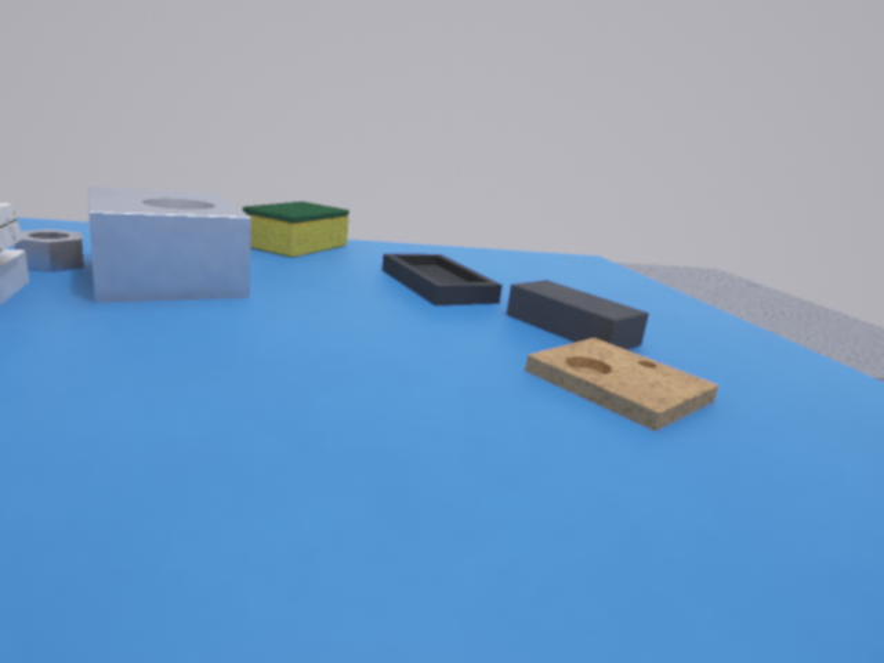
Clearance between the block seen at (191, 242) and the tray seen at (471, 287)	123 millimetres
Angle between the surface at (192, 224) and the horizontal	90°
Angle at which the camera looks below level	19°
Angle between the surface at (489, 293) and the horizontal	90°
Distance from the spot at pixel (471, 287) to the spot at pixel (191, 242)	191 millimetres
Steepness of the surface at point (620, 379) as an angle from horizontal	0°
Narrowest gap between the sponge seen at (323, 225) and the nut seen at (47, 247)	132 millimetres
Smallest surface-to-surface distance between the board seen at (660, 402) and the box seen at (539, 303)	5 millimetres
